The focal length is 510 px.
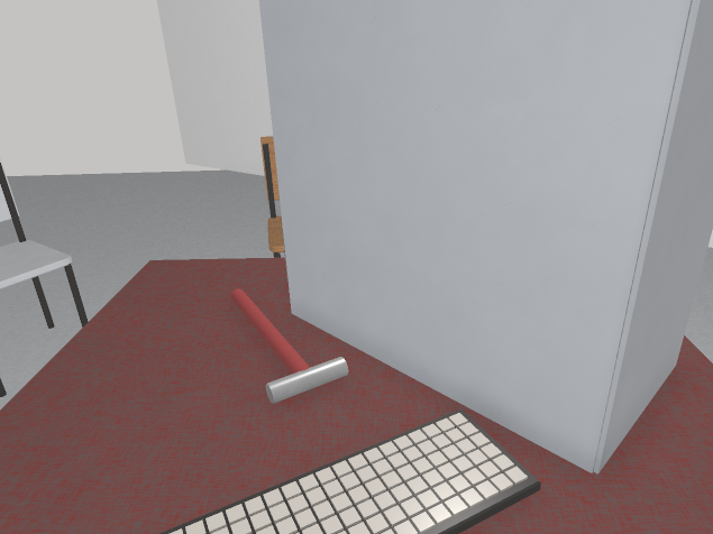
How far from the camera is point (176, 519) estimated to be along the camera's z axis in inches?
19.92

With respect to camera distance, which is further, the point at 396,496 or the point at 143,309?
the point at 143,309

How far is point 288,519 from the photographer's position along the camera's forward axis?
481 mm

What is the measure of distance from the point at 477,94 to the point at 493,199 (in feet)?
0.339

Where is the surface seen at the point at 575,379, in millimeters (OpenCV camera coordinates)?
(222, 115, 516)

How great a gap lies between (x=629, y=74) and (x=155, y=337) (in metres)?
0.734

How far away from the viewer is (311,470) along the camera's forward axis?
53.9 cm

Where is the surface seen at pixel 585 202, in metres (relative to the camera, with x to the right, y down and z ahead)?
(0.203, -0.057, 0.451)

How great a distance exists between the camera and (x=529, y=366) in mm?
552

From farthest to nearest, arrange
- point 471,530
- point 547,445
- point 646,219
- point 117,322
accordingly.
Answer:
point 117,322 → point 547,445 → point 471,530 → point 646,219

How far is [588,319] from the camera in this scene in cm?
48.5

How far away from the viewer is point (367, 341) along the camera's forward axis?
74.6 cm

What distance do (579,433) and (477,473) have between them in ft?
0.382

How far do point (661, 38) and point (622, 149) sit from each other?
84mm

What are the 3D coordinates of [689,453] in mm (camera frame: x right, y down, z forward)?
(366, 205, 558)

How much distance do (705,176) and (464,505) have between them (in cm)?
40.7

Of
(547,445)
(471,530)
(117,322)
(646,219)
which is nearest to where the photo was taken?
(646,219)

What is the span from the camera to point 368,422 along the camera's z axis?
24.52 inches

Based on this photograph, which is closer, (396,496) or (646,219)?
(646,219)

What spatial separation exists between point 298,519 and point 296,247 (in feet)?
1.374

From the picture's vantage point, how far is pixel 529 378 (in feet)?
1.829

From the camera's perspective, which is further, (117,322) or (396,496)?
(117,322)

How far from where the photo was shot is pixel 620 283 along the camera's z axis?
1.484 feet
